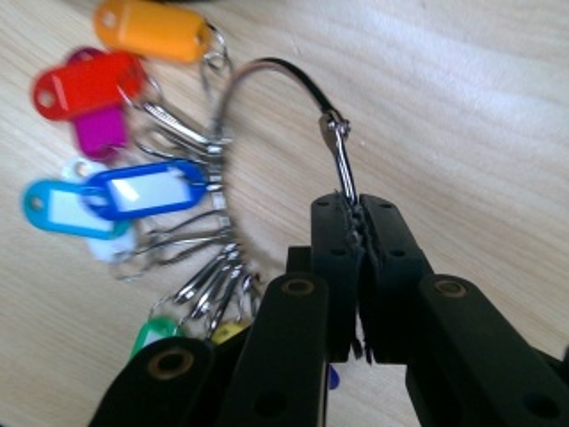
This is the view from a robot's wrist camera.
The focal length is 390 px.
The blue tag at pixel (x=127, y=193) is roughly 2 centimetres across.
The z-distance from the camera to the blue tag at pixel (x=127, y=193) is 16 centimetres.
At its longest, the blue tag at pixel (x=127, y=193) measures roughly 5 centimetres.
